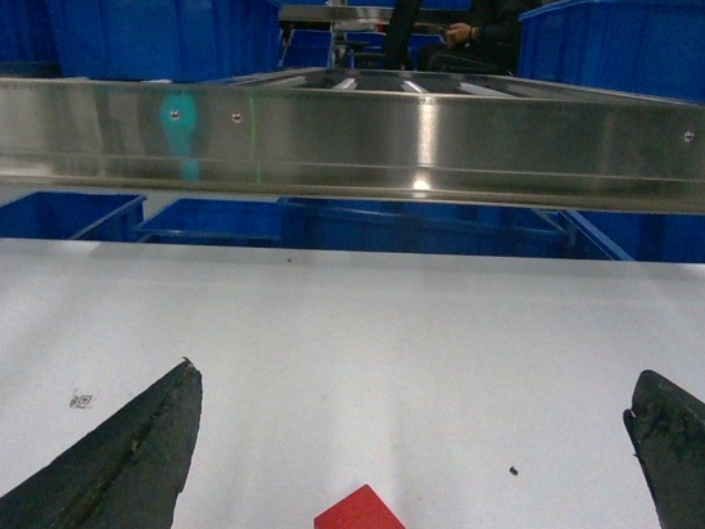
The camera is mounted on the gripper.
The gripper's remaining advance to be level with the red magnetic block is 77 mm.
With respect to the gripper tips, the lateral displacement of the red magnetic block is 13 mm to the left.
